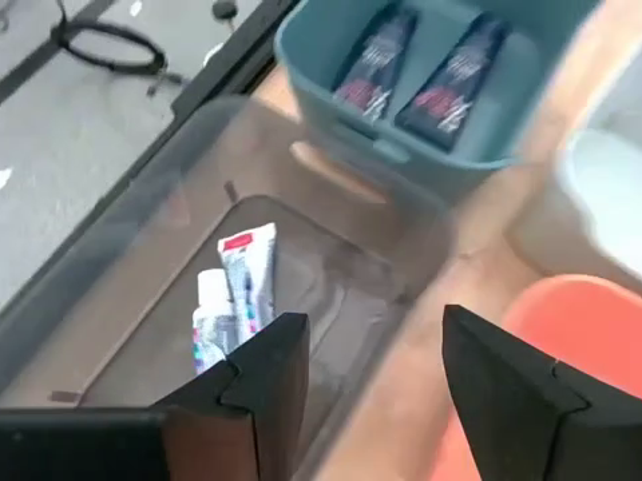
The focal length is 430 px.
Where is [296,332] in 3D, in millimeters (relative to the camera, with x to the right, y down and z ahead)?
(-5, 18, 87)

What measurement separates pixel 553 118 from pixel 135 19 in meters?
1.572

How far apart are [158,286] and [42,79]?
1482mm

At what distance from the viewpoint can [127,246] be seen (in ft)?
0.892

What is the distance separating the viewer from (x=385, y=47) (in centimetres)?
30.5

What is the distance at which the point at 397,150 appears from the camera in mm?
210

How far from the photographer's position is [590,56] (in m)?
0.335

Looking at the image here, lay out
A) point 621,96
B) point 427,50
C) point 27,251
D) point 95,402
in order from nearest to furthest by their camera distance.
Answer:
point 95,402 < point 621,96 < point 427,50 < point 27,251

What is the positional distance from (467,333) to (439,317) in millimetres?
176

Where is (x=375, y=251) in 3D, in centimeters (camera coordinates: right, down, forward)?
(3.4, 0.7, 27.0)

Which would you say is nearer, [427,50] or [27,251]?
[427,50]

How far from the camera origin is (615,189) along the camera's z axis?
0.945 feet

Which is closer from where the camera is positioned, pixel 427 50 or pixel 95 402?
pixel 95 402

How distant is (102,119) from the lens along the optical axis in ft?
4.389

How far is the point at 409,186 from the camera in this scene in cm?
19.9

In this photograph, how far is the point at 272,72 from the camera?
0.321 metres

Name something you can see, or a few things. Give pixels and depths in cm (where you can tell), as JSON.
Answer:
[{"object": "teal bin", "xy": [344, 120], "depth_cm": 22.0}, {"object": "clear grey bin", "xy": [143, 267]}]

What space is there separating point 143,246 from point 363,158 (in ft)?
0.485
